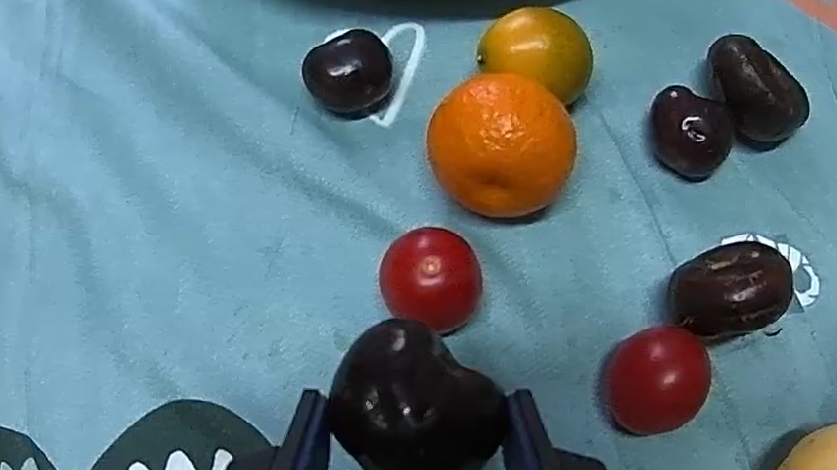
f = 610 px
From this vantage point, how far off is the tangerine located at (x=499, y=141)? 17.1 cm
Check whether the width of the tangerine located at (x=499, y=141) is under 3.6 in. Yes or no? Yes
